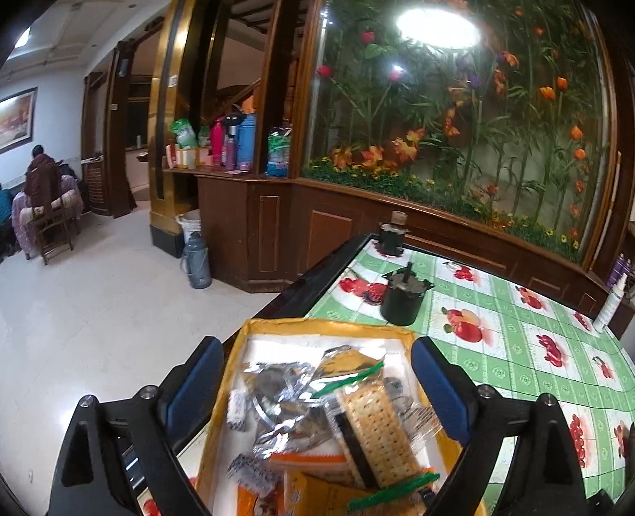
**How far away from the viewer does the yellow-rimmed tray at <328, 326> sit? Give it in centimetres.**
25.1 centimetres.

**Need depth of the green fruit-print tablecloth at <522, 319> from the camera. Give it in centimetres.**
36.0 centimetres.

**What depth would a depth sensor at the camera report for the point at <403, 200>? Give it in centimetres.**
116.3 centimetres.

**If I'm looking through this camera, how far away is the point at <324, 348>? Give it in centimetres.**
25.5 centimetres.

